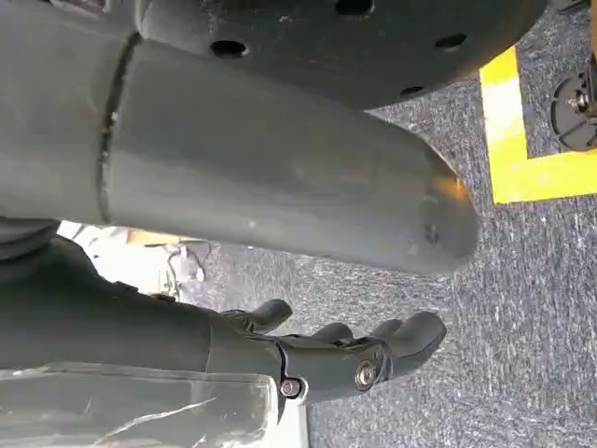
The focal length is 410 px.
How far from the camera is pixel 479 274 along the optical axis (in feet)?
1.321

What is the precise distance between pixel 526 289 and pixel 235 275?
594mm

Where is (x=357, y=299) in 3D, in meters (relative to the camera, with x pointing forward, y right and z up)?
(0.572, 0.086, -0.107)

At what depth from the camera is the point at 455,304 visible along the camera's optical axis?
16.94 inches

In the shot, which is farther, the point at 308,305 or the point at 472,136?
the point at 308,305

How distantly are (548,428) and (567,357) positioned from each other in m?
0.074

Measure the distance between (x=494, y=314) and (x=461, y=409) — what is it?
4.84 inches

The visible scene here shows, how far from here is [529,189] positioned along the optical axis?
0.355 metres

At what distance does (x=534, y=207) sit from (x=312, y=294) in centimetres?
39.1

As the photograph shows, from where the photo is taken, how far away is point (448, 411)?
44.7 cm

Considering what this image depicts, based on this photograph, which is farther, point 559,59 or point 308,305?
point 308,305

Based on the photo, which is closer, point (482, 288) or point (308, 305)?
point (482, 288)

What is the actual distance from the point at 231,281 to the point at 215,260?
6.8 centimetres

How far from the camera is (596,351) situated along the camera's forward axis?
12.27 inches

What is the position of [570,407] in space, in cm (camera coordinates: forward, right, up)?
(33.2, 24.0, -16.2)

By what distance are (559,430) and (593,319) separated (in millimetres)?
112

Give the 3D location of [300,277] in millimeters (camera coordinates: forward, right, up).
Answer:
(692, 6, -91)

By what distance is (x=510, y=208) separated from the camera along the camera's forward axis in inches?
14.58

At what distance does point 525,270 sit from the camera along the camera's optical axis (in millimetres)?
360

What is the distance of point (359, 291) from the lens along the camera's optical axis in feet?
1.856

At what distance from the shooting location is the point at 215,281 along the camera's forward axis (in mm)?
896
